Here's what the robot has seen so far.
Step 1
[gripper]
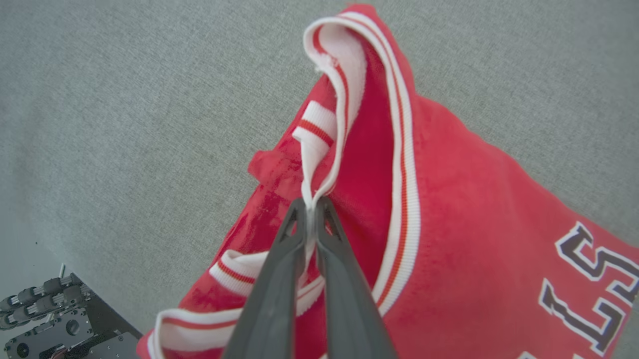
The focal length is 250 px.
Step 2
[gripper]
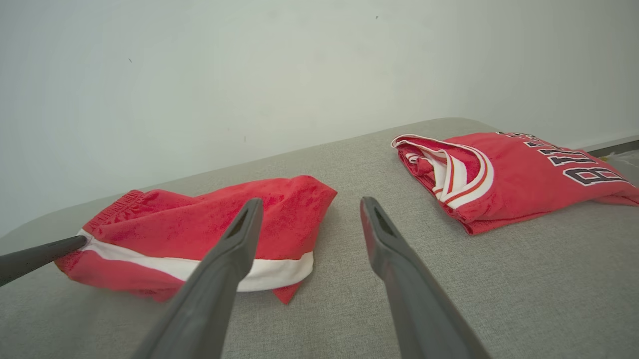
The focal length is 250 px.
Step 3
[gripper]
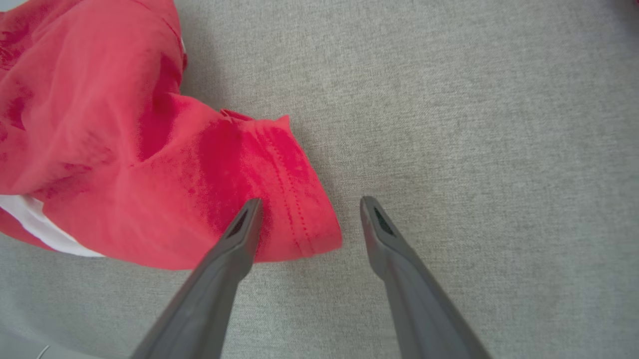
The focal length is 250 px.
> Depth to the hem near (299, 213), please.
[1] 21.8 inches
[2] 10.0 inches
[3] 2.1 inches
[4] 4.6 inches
[4] 4.6 inches
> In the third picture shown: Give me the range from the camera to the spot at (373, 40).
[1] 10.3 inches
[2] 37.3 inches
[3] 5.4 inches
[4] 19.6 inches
[3] 5.4 inches
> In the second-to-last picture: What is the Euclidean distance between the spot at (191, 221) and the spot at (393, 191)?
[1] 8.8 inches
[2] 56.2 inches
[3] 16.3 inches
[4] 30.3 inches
[1] 8.8 inches
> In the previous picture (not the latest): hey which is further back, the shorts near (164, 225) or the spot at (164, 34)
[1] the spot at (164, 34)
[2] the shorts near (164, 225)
[1] the spot at (164, 34)
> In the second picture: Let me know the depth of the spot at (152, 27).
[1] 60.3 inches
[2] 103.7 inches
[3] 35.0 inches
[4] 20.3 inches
[4] 20.3 inches
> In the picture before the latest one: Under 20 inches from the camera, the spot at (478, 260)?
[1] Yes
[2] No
[1] Yes
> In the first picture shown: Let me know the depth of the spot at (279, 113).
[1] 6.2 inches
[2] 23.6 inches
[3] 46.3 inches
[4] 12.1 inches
[1] 6.2 inches
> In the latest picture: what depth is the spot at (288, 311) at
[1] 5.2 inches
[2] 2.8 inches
[1] 5.2 inches
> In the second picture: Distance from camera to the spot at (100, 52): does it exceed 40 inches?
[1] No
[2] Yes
[1] No
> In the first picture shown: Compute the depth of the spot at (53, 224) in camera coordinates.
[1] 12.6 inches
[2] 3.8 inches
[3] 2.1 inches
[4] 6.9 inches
[4] 6.9 inches
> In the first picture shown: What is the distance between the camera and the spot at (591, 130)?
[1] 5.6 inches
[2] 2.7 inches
[1] 5.6 inches
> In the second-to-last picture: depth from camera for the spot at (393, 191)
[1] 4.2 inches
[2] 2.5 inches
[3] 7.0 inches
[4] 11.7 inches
[4] 11.7 inches
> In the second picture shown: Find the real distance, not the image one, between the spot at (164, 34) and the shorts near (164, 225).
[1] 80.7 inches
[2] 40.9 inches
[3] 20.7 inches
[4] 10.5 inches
[3] 20.7 inches
